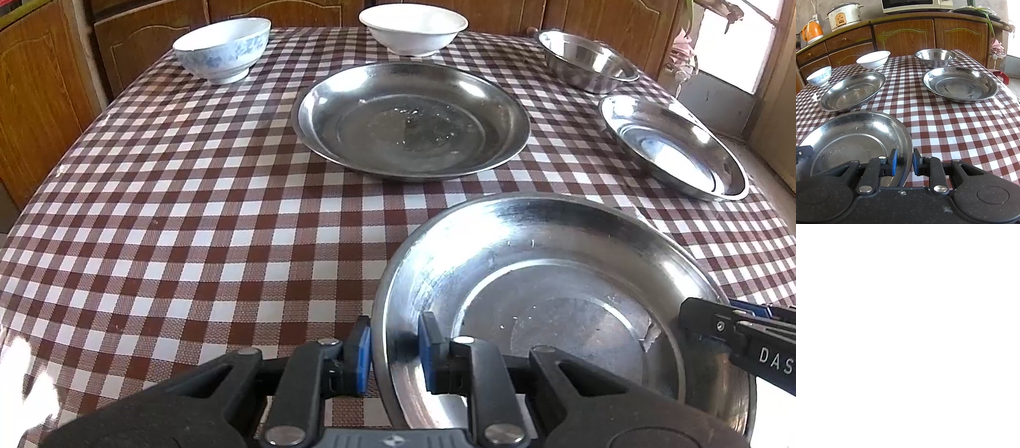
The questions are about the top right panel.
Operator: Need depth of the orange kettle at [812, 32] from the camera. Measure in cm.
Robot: 71.5 centimetres
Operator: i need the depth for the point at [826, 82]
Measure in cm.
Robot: 48.6 centimetres
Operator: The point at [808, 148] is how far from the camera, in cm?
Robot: 14.8 centimetres
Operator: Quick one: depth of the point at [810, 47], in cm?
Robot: 70.7 centimetres
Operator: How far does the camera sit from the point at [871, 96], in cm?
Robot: 29.5 centimetres
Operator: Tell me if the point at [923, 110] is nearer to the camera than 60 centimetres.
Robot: yes
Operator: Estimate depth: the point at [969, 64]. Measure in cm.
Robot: 45.8 centimetres
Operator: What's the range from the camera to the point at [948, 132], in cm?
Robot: 22.2 centimetres
